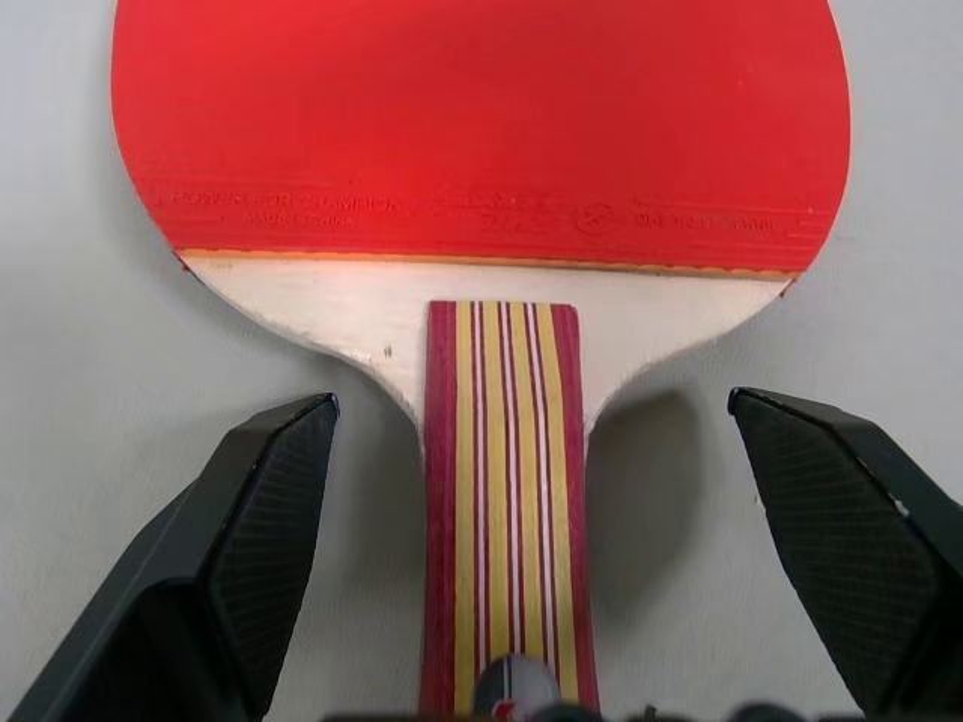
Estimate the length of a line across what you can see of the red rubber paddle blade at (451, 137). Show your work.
Physical size ~ 13.9 cm
Edge pixels: (119, 137), (847, 137)
Size in pixels = 847 - 119 = 728 px
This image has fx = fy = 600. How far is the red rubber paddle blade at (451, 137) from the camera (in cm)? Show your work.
Depth = focal length * physical size / size in pixels = 600 * 13.9 / 728 = 11.5 cm
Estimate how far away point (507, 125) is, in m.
0.108
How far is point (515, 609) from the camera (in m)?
0.080
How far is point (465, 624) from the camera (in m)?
0.080
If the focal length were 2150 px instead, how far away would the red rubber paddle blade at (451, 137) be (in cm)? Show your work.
Depth = focal length * physical size / size in pixels = 2150 * 13.9 / 728 = 41.1 cm
